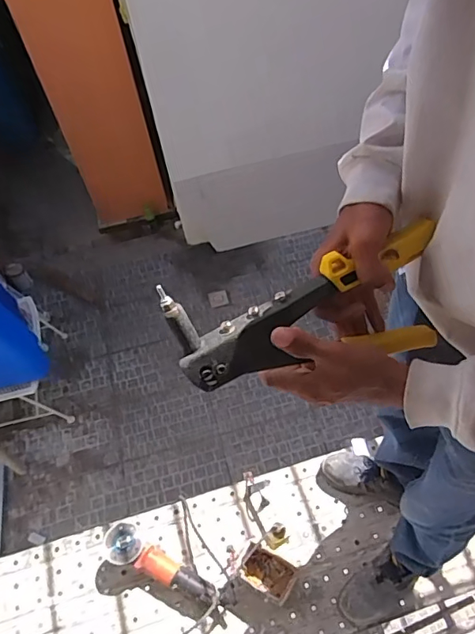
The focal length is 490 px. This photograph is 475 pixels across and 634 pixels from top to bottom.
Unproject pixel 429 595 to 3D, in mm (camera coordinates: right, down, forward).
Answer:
(449, 653, 1074)

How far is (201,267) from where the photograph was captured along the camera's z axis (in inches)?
111.62

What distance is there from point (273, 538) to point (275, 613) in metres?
0.16

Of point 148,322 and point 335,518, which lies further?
point 148,322

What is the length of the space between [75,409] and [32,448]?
0.24m

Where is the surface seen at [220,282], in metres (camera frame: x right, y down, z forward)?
(-0.083, -0.180, 2.738)

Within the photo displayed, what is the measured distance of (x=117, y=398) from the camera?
2394 millimetres

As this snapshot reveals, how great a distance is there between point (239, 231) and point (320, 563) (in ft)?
6.63

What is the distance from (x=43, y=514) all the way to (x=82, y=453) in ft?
0.94

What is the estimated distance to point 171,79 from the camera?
219.6 centimetres

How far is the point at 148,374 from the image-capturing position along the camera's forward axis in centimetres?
244.8

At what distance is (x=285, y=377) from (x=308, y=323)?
222.1 cm

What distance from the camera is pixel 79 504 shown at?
2.09 metres

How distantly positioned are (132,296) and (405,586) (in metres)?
2.07

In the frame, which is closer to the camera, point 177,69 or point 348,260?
point 348,260

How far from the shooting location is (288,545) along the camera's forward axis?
1.16 metres

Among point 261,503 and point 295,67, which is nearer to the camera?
point 261,503

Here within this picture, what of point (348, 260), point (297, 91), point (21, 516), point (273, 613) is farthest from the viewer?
point (297, 91)

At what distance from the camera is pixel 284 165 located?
263.2 cm

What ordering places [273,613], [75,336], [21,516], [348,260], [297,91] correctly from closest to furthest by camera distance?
[348,260] → [273,613] → [21,516] → [297,91] → [75,336]

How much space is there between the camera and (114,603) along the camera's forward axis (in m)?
1.14

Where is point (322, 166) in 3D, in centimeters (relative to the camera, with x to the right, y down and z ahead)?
(46.2, -80.0, 266.1)

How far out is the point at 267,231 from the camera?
2868 mm
